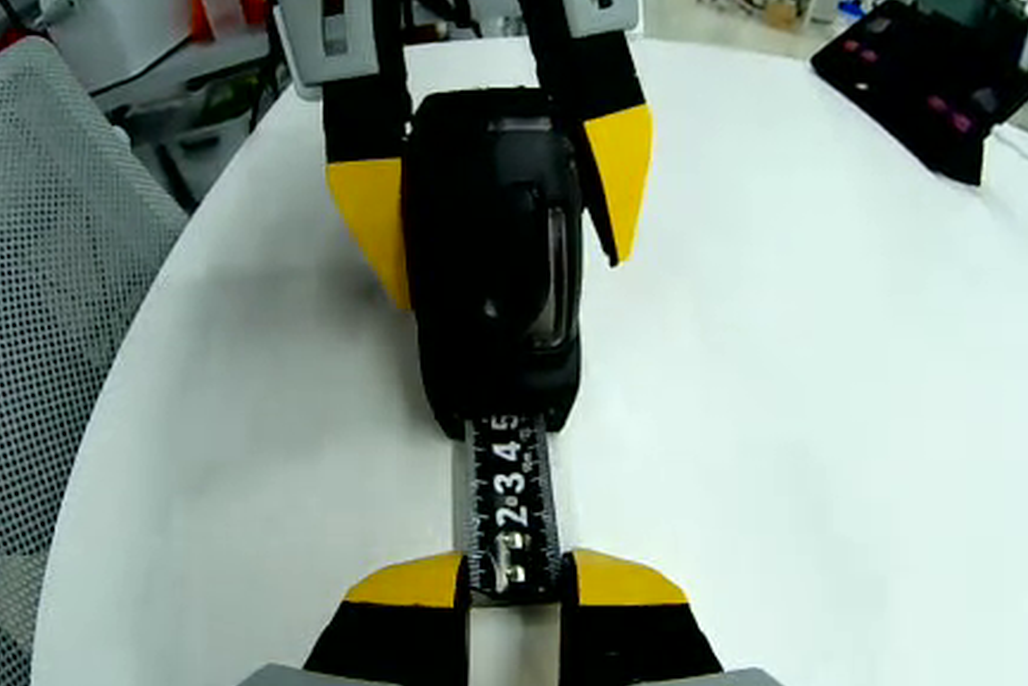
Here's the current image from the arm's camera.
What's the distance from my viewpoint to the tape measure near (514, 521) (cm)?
about 12.0 cm

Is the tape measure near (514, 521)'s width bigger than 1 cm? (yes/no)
yes

